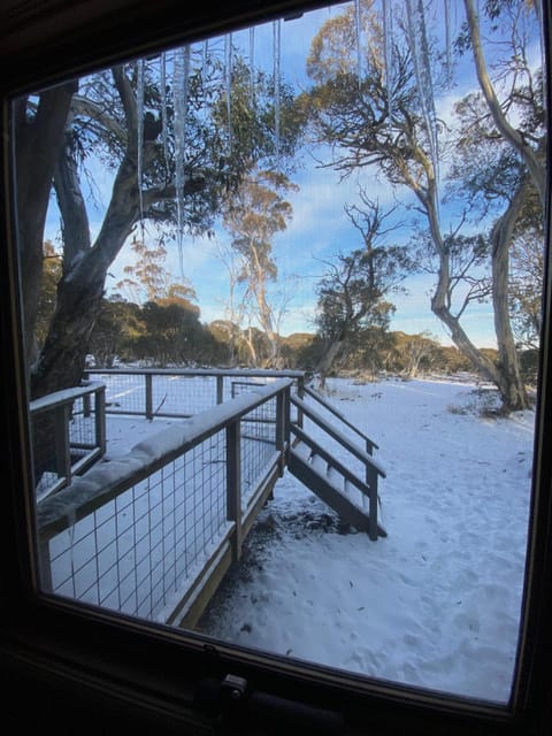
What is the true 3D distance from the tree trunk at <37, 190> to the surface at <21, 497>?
Close to 3.41 m.

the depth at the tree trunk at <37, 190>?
Looks like 3.94 m.

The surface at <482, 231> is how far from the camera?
5.03 m, roughly.

